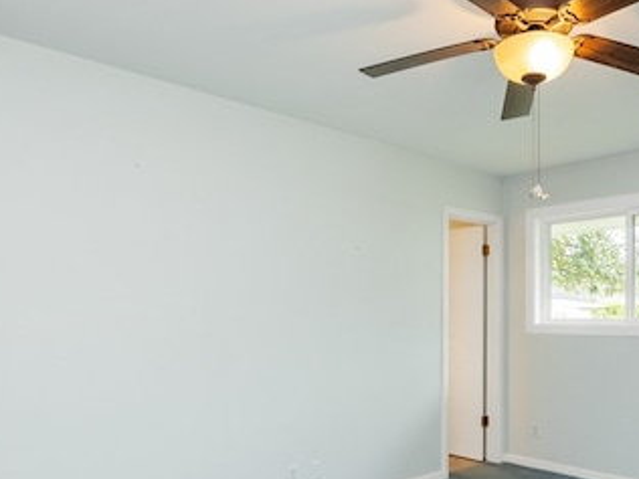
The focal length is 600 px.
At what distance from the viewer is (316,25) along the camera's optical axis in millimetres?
2673

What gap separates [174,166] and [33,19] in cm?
87

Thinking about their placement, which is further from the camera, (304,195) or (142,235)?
(304,195)

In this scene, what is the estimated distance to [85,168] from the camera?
3.17 meters

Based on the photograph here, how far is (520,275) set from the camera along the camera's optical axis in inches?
193

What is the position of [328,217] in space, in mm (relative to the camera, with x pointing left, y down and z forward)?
(-84, -134, 3985)

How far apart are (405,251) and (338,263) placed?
2.06ft

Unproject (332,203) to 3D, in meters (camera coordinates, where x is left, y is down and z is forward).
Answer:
(-0.11, -0.23, 4.01)

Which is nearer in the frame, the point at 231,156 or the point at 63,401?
the point at 63,401

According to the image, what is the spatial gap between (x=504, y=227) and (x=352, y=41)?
2.84 m

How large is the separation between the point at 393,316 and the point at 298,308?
0.82 metres

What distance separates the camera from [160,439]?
322 cm

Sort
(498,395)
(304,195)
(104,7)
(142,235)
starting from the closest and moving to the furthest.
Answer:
(104,7)
(142,235)
(304,195)
(498,395)

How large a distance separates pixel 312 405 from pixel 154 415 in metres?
0.97

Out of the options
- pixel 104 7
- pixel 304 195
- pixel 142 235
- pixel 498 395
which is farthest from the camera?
pixel 498 395

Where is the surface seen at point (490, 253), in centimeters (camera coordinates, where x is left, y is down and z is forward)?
(-150, 12, 506)

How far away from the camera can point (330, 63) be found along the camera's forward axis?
120 inches

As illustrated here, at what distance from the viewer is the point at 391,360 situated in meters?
4.23

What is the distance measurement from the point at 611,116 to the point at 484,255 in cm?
189

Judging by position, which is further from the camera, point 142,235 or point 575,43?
point 142,235

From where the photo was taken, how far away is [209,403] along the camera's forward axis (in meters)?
3.39

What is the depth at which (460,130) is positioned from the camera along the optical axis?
3875mm

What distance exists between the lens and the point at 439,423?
4.45 metres
